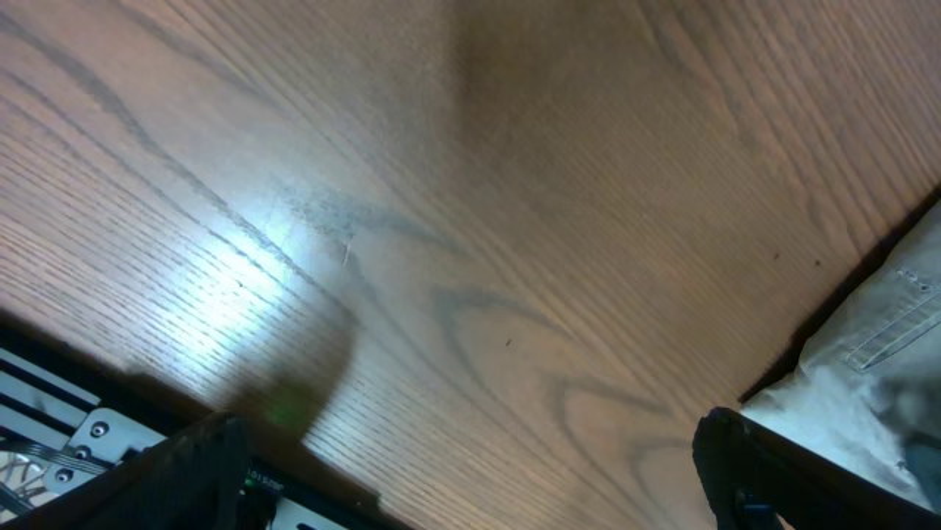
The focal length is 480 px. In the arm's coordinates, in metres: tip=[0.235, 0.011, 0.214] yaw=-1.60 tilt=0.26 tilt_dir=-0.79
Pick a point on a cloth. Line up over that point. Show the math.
Cloth: pixel (850, 405)
Going straight down, the gripper lands at: (408, 226)
Error right in the image: about 0.343 m
Error up in the image: about -0.146 m
Image right, in the arm's axes = (cos(yaw), sin(yaw)) = (cos(-1.60), sin(-1.60)) = (-0.029, -1.000)
Image up, in the arm's axes = (-sin(yaw), cos(yaw)) = (1.000, -0.029)
Move = error right * image right + error up * image up = 0.343 * (-0.029, -1.000) + (-0.146) * (1.000, -0.029) = (-0.156, -0.339) m
Target = tip + move = (0.235, 0.011) + (-0.156, -0.339) = (0.079, -0.328) m
Length of the move = sqrt((-0.156)^2 + (-0.339)^2) = 0.373 m
Already lined up (within 0.02 m)? 0.373 >= 0.02, so no
